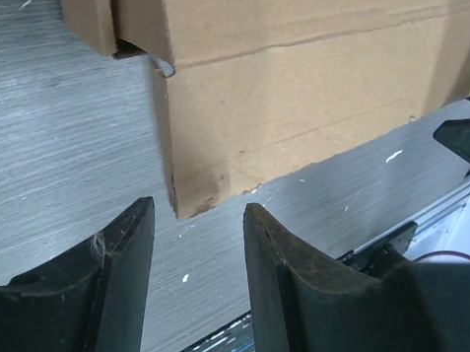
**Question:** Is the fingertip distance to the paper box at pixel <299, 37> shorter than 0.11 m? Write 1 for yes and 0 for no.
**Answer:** 1

